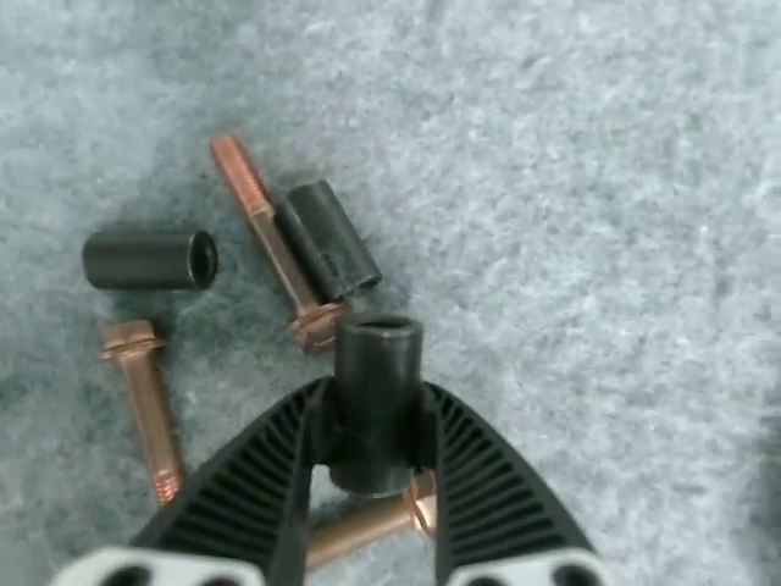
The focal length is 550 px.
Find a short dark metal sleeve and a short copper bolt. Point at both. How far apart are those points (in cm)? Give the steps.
Short dark metal sleeve: at (142, 261), depth ≈ 16.0 cm
Short copper bolt: at (392, 515), depth ≈ 15.1 cm
Difference in the image plane ≈ 10.1 cm
Depth difference = 16.0 - 15.1 = 0.9 cm
Total distance = √(difference in the image plane² + depth difference²) = √(10.1² + 0.9²) = 10.1 cm
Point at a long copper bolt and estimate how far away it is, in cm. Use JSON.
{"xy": [131, 342], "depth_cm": 15.9}
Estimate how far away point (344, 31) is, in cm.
17.6
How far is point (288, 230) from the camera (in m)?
0.160
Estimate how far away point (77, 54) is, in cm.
18.4
